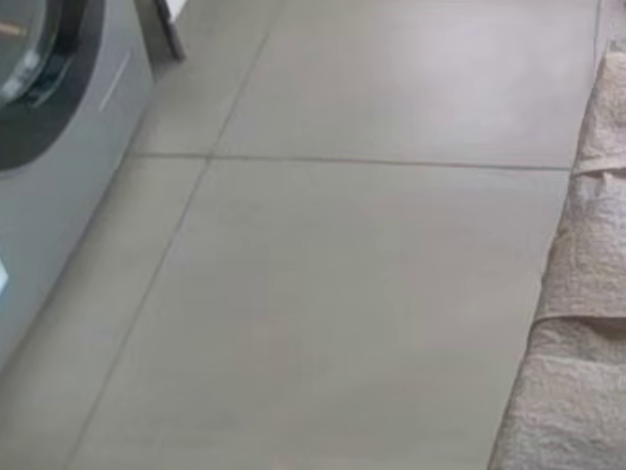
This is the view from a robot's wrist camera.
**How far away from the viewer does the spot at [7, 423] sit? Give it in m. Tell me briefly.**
Somewhere near 1.45 m.

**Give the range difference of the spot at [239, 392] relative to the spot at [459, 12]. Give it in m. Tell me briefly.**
Estimated -0.38 m.

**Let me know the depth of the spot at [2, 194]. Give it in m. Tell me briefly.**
Around 1.38 m.

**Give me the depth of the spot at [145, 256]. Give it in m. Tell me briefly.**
I'd say 1.58 m.

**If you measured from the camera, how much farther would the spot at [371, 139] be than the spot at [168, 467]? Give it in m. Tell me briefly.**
0.27 m.

